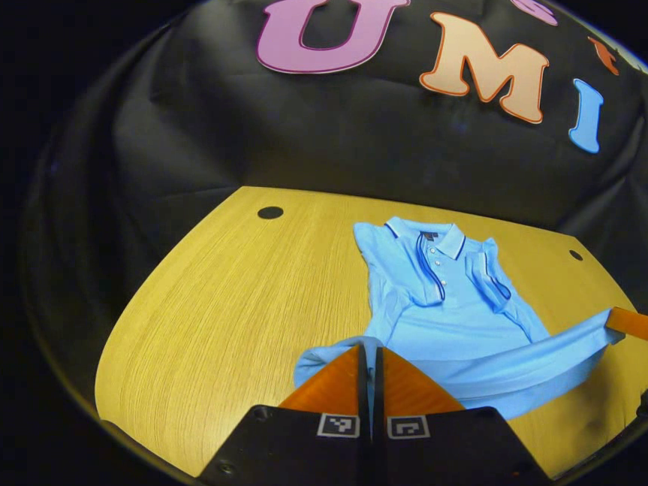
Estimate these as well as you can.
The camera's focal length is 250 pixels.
1. Distance of the wooden table at 218,302 from the lens?
[A] 0.290 m
[B] 0.554 m
[A] 0.290 m
2. I want the depth gap: how far behind the light blue polo shirt at 450,317 is point 287,249?
[A] 0.063 m
[B] 0.286 m
[C] 0.134 m
[C] 0.134 m
3. Which object lies further away from the lens, point 322,155 or point 306,87?
[A] point 322,155
[B] point 306,87
[A] point 322,155
4. Let me know whether point 319,208 is farther from the camera than 0.3 m.
[A] Yes
[B] No
[A] Yes
5. Compare point 341,202 with point 336,369: which one is closer to the camera?
[A] point 336,369
[B] point 341,202
[A] point 336,369
6. Determine whether point 182,233 is located at a distance greater than 1 m from the camera.
[A] Yes
[B] No
[B] No
